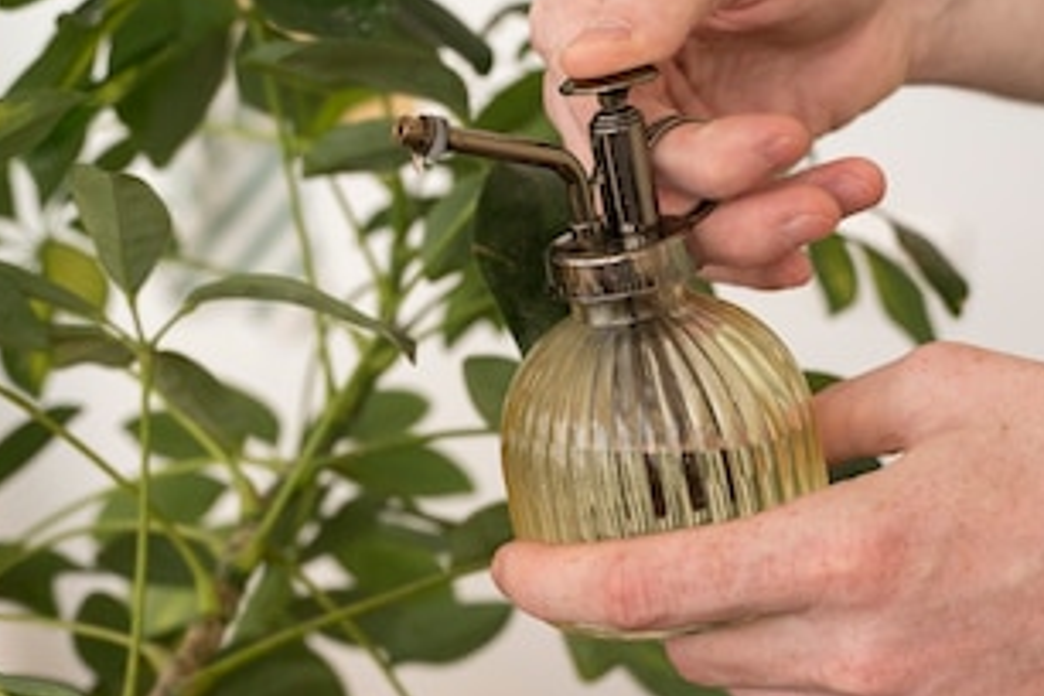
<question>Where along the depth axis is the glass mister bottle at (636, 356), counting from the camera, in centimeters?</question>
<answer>The camera is 111 cm from the glass mister bottle at (636, 356).</answer>
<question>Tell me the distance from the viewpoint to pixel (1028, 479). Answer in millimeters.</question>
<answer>Approximately 1160 mm.</answer>
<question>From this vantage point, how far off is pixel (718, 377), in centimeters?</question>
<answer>Estimated at 111 cm.</answer>
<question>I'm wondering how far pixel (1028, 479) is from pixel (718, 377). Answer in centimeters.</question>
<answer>Straight line: 11 cm.</answer>
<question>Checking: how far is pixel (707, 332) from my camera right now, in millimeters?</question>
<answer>Close to 1118 mm.</answer>
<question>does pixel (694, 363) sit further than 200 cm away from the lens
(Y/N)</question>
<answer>N</answer>
